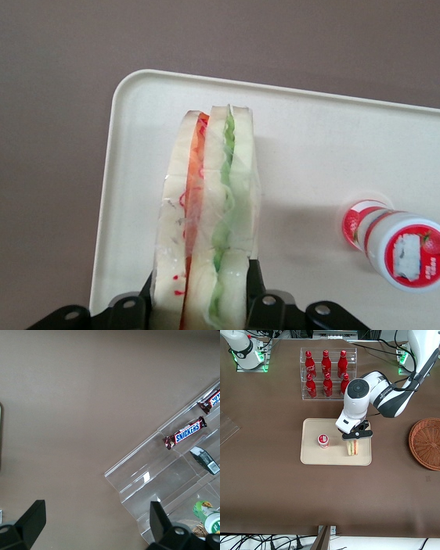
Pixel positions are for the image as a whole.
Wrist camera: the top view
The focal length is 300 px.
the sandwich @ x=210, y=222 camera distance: 0.156m
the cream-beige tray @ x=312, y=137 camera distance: 0.285m
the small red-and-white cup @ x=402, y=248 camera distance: 0.205m
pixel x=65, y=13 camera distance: 0.294m
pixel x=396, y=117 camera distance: 0.280m
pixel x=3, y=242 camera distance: 0.310m
